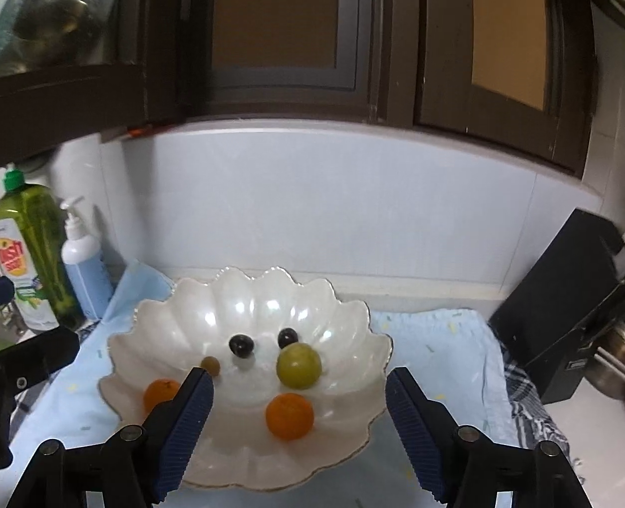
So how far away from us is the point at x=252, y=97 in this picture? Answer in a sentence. Its depth is about 17.2 inches.
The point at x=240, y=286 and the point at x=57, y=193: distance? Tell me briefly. Close to 13.0 inches.
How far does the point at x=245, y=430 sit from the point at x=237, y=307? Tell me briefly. Around 6.5 inches, point to point.
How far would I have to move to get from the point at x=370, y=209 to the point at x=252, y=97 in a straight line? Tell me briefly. Estimated: 10.3 inches.
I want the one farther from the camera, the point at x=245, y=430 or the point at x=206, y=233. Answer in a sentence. I think the point at x=206, y=233.
